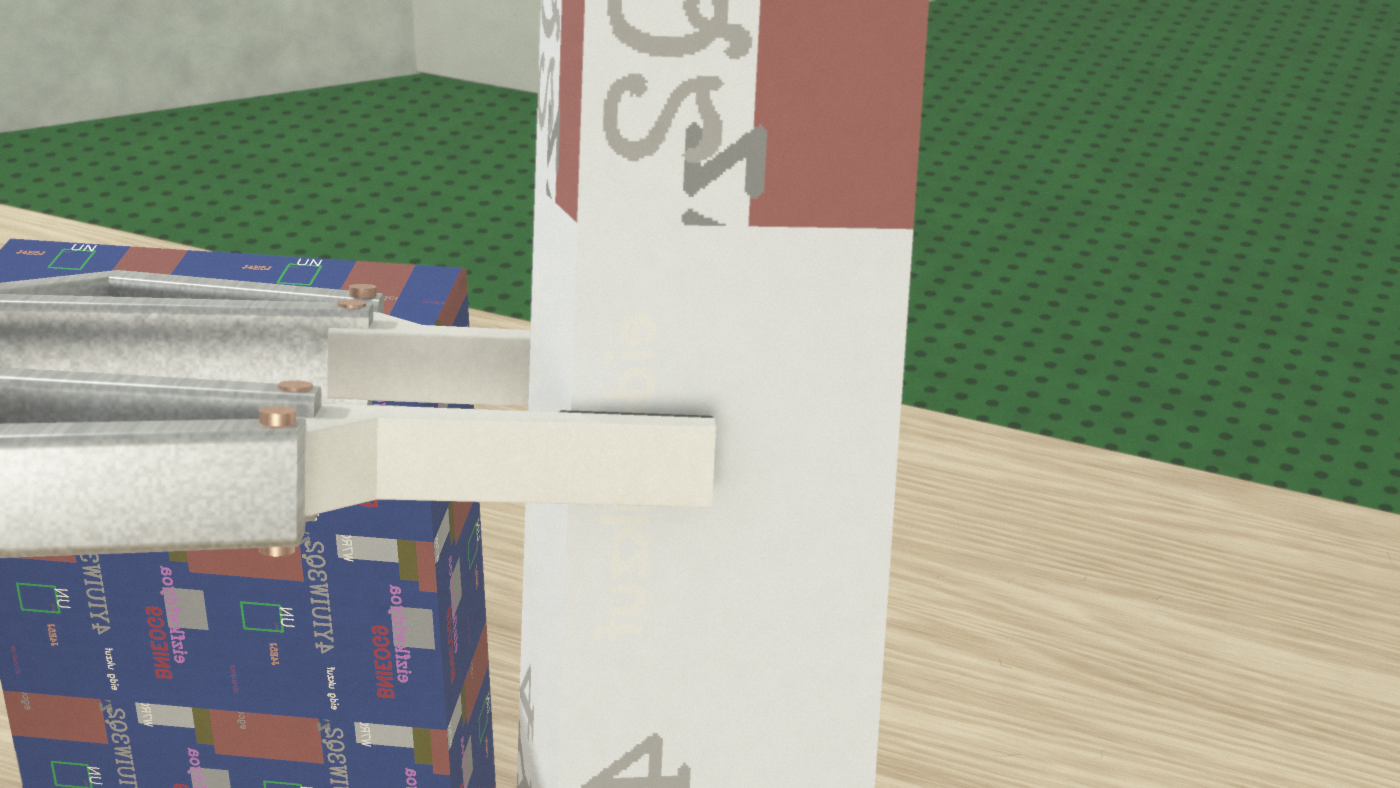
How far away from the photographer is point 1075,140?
115.66 inches

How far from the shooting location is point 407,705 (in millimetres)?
478

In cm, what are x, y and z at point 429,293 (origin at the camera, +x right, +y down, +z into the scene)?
(-5.7, -2.1, 45.6)

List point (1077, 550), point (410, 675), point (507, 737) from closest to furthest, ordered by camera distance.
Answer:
point (410, 675) < point (507, 737) < point (1077, 550)

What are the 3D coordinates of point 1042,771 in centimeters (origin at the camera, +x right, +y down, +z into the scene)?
(9.6, 10.6, 60.7)

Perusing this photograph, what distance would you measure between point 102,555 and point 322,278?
0.077 m

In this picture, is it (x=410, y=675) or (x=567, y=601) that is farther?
(x=410, y=675)

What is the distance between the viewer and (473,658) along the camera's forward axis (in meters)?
0.503

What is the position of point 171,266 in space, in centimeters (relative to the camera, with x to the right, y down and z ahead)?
(-11.3, -2.7, 46.6)

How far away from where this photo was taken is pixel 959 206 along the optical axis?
2.762 metres

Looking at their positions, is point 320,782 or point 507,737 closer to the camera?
point 320,782

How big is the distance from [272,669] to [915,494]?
300 mm

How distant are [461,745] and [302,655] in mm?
46

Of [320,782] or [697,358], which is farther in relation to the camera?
[320,782]

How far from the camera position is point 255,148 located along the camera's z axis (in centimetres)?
290.4

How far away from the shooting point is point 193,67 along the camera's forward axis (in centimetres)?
300.0

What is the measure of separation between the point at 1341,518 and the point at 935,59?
252.7 centimetres

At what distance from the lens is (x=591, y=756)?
0.303m

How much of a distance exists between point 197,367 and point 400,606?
13.7 cm

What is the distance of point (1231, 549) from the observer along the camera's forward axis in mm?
699

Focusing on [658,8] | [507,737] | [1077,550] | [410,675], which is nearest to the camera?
[658,8]

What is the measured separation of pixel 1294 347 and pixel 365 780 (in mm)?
2107

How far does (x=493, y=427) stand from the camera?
0.283 m
